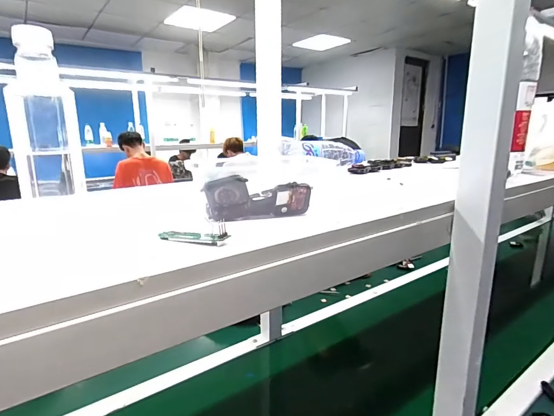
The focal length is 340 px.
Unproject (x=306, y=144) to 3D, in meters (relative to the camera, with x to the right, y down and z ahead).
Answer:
(0.059, -0.129, 0.704)

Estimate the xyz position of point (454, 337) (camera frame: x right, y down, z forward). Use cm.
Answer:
(23.6, 17.3, 47.1)

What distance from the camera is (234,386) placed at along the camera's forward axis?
0.800m

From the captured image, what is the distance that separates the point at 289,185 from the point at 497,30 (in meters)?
0.280

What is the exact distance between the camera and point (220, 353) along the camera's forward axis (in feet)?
2.748

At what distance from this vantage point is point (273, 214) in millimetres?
374

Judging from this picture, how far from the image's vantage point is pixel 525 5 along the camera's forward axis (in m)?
0.390

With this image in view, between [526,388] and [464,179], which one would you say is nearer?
[464,179]

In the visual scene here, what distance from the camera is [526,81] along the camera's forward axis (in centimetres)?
63.3

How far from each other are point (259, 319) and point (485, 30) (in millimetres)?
748

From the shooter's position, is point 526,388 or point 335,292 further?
point 335,292

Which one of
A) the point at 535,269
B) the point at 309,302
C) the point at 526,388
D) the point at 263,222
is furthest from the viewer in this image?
the point at 535,269

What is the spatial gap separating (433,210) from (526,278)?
2374 millimetres

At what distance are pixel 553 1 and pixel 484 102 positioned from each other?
1865 millimetres

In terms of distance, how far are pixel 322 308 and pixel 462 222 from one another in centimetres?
68.4

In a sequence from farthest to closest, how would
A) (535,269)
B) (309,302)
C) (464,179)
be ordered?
(535,269), (309,302), (464,179)

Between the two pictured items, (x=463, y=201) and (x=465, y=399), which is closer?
(x=463, y=201)

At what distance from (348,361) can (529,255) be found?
5.251ft

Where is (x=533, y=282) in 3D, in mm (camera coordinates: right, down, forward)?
(1658, 482, 2317)

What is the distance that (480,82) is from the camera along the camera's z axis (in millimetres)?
399

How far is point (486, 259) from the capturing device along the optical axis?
0.436 metres

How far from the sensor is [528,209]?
81.6 cm

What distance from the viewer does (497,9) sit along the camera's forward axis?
37.9 centimetres
